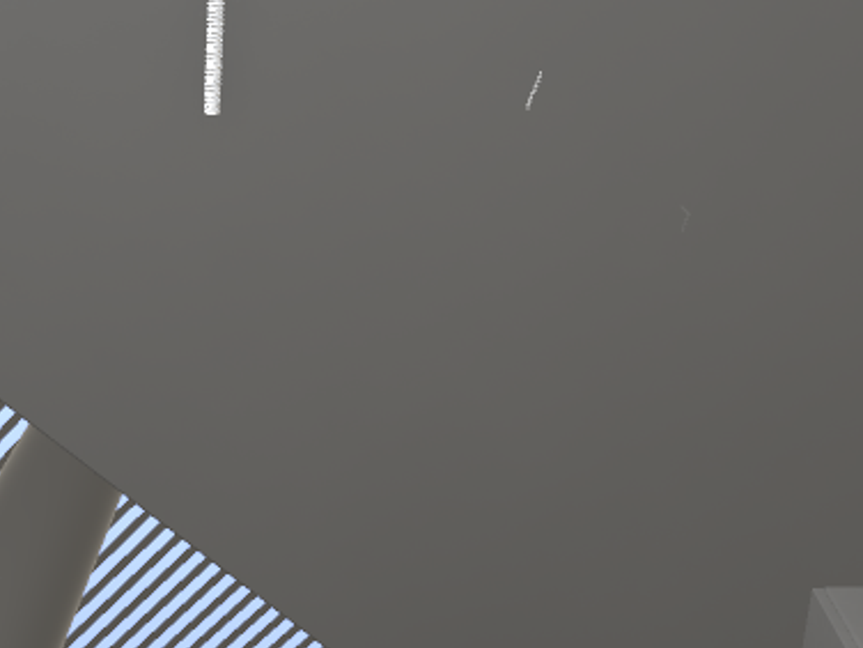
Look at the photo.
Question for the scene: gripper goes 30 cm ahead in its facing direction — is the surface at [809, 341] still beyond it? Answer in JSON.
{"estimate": false}
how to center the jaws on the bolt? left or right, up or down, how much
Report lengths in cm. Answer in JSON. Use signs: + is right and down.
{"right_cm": -4, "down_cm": -3}
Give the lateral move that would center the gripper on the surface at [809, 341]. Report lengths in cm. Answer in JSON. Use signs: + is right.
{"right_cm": 12}
